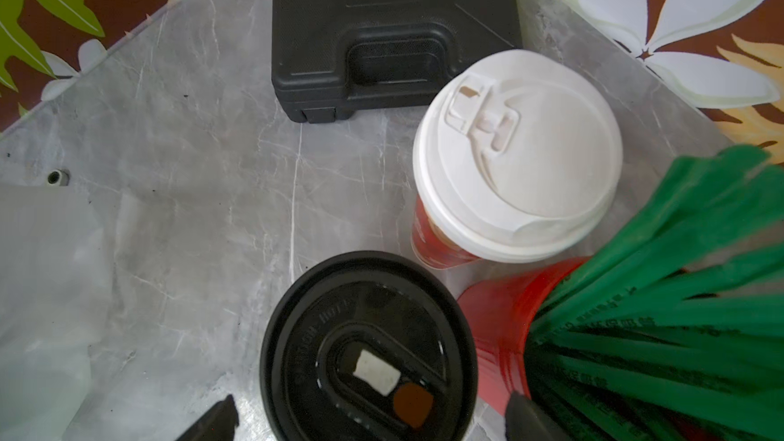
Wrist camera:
In the direction the fingers point, how far is the black lid at (369, 373) ahead of the jaws (centimetres)?
1.9 cm.

What's the along-axis gap between the gripper tips and the white lid at (517, 155) (centimetres)?
6.8 cm.

Am I supposed to move up or down in my camera frame to point at the white lid at (517, 155)?
Up.

Where is the white lid at (517, 155) left-right relative to the gripper fingers, and how far (centimetres)?
6.4 cm right.

